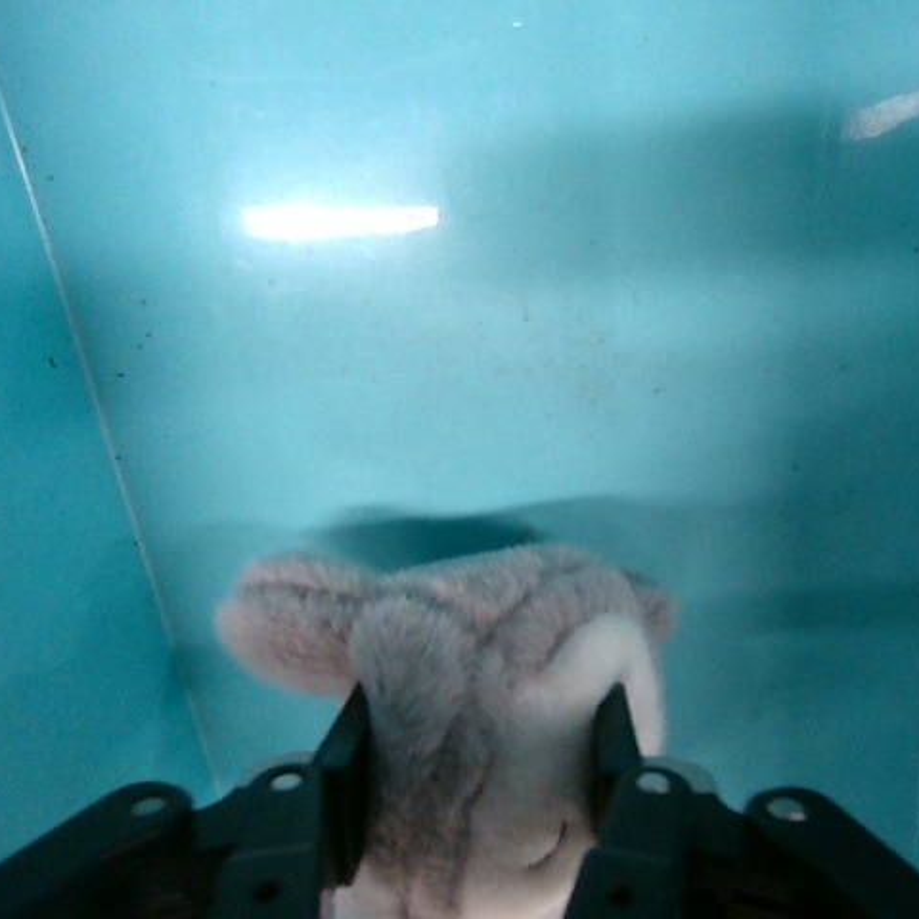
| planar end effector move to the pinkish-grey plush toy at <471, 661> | left 1 mm / up 29 mm |
